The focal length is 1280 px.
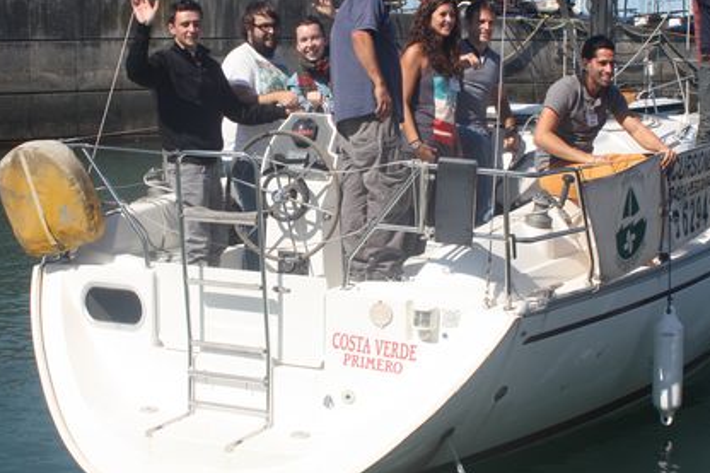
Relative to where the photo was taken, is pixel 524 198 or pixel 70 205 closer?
pixel 70 205

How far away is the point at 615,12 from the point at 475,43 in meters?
3.94

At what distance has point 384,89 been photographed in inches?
256

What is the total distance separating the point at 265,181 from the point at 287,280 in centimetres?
69

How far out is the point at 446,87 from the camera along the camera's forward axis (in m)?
7.28

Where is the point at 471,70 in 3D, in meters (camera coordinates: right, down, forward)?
(0.73, -1.03, 7.92)

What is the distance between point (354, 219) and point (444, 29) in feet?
3.93

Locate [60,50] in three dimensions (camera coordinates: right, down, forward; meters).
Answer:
(-5.76, -3.64, 24.89)

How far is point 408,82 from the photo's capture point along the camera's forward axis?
7071 mm

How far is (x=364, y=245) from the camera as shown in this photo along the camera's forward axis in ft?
21.5

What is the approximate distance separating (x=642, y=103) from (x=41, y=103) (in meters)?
14.1

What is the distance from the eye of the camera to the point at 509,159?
377 inches

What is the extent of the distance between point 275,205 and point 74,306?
1286 millimetres

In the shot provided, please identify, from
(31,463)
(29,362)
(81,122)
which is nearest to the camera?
(31,463)

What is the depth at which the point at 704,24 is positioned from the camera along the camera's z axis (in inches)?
381

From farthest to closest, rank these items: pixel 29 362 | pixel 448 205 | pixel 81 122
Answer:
pixel 81 122, pixel 29 362, pixel 448 205

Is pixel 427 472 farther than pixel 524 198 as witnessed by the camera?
No

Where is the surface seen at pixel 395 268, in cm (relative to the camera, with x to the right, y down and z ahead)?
(21, 17, 663)

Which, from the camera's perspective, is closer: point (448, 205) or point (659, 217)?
point (448, 205)

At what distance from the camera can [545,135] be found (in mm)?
7846

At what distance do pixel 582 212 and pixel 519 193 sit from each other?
6.85ft

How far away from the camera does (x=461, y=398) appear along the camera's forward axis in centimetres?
602

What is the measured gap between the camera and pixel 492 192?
7516 mm
